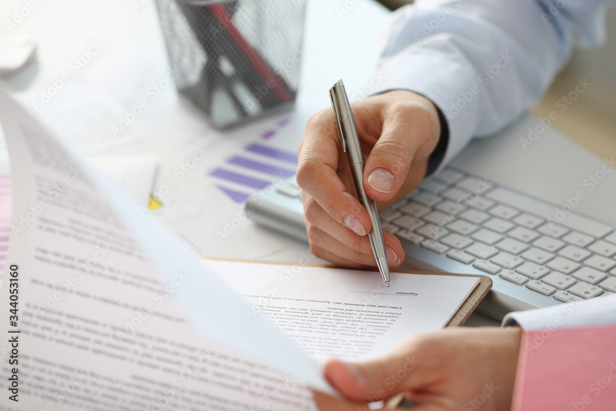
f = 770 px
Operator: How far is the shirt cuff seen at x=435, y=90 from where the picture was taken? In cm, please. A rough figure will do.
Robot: 67 centimeters
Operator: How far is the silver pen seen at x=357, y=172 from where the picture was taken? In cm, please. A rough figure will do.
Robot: 56 centimeters
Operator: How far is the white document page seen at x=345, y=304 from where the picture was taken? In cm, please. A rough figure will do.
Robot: 53 centimeters
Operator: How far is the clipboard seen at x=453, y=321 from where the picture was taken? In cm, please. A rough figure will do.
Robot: 50 centimeters
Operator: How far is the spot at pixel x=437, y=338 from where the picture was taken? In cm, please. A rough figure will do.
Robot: 45 centimeters
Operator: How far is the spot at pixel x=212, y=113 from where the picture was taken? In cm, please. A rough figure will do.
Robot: 79 centimeters
